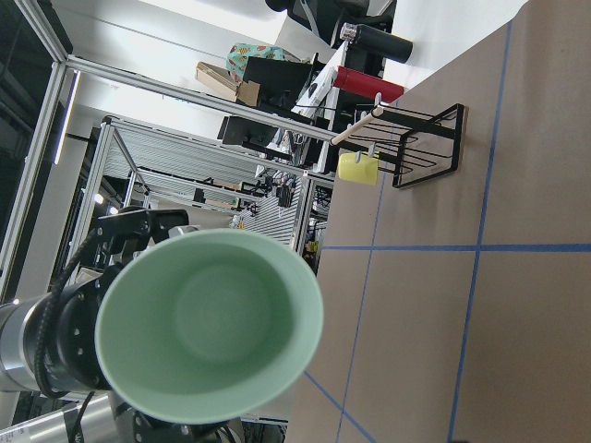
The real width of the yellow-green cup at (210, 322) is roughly 8.8 centimeters.
